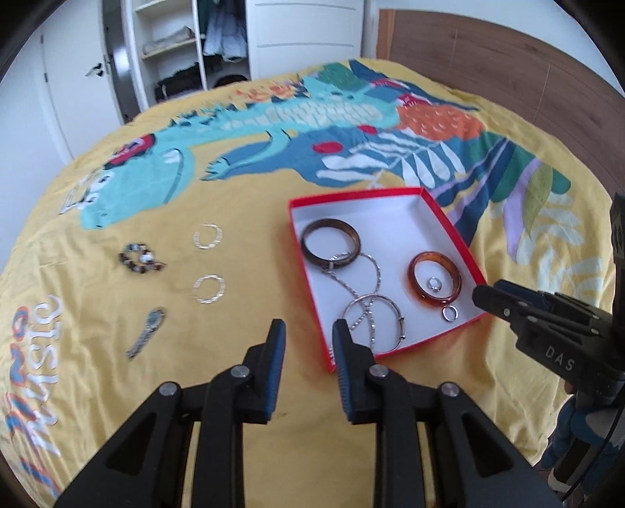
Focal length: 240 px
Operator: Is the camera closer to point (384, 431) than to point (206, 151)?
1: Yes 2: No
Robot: 1
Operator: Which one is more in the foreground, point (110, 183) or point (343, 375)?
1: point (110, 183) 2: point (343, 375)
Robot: 2
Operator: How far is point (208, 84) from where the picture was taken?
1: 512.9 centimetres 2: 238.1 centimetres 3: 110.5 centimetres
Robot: 3
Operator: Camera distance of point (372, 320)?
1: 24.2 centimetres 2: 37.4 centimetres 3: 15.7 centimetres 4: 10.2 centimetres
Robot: 1
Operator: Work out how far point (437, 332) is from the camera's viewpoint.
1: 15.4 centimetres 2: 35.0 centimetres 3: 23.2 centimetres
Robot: 3
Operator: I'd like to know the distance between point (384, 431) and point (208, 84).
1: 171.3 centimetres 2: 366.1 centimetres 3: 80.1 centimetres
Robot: 1
